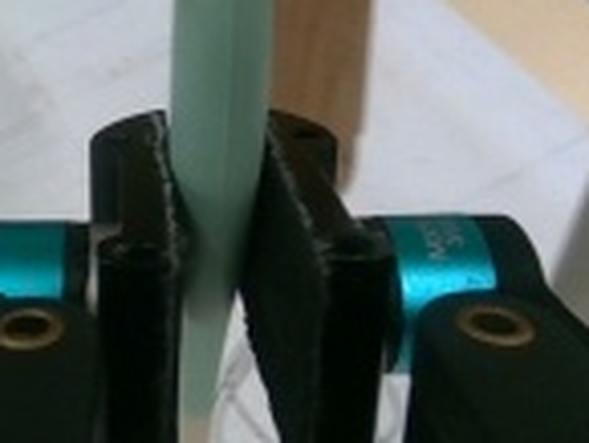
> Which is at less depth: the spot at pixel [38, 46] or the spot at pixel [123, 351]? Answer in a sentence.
The closer one is the spot at pixel [123, 351].
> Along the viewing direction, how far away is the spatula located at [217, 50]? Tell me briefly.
8.5 cm from the camera.
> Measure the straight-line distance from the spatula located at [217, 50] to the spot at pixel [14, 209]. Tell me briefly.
Around 45.6 cm.
